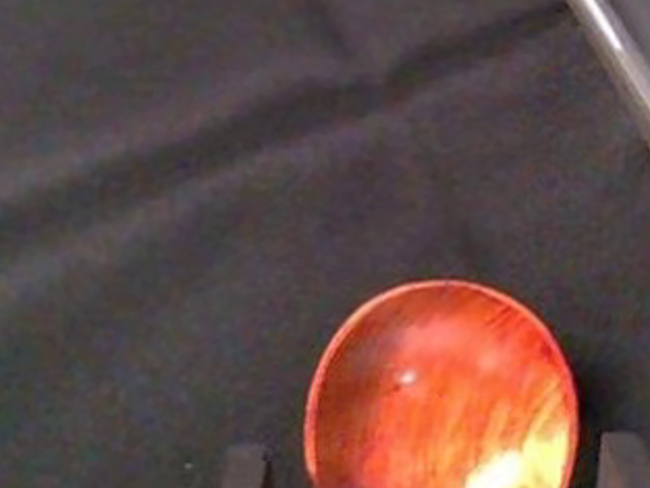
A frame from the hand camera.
The point at 17,77 is farther from the camera than the point at 619,275 by 3.5 centimeters.
The z-distance from the camera to the point at 420,457 is 19.5 centimeters.
The camera sees the point at 646,19 at a depth of 23.0 centimeters.
Seen from the camera, the point at 200,258 lies at a depth of 23.1 centimeters.
Seen from the camera, the point at 146,175 lies at a depth of 23.9 centimeters.
The direct distance between the point at 646,19 and the point at 146,175 works out to 15.3 centimeters.
